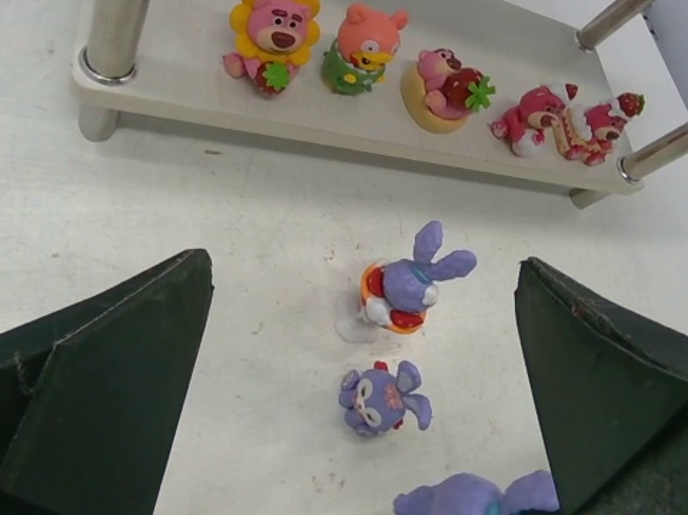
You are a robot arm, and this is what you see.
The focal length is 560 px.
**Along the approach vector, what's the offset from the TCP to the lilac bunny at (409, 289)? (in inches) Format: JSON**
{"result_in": 3.8}

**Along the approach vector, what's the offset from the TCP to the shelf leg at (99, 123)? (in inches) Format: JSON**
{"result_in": 6.8}

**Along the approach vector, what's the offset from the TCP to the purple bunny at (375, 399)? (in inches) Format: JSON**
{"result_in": 1.5}

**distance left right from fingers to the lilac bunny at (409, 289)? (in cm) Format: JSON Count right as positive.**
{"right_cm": 2.2}

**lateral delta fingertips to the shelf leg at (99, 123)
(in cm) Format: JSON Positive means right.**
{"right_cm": -17.1}

